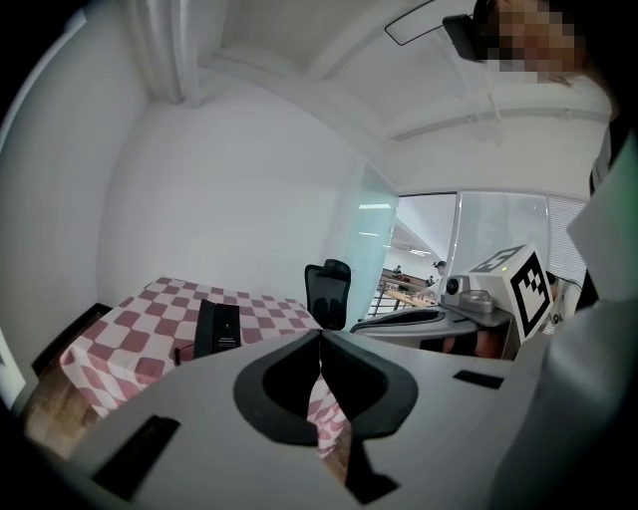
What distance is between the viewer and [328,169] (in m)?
1.53

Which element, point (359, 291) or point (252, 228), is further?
point (359, 291)

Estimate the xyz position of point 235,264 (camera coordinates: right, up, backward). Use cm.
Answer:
(-73.4, -7.6, -122.5)

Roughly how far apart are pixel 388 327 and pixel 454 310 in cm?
7.5

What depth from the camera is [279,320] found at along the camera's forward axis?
0.62 m

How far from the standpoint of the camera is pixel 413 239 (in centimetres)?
337.0

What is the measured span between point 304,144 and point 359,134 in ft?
3.45

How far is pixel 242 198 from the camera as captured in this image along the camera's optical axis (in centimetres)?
115.8

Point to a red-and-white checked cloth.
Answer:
(130,344)

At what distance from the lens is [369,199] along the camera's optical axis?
1.85 m

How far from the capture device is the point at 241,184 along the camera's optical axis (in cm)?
113.1

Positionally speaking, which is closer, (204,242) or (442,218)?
(204,242)

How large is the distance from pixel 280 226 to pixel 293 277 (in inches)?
21.15

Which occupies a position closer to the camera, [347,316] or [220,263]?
[220,263]

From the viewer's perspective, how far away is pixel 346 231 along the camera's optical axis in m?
1.77

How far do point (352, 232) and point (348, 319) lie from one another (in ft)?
3.96

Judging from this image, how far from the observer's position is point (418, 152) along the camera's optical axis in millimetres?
1893

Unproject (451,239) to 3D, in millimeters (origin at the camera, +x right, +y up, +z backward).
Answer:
(1579, 196, -1457)
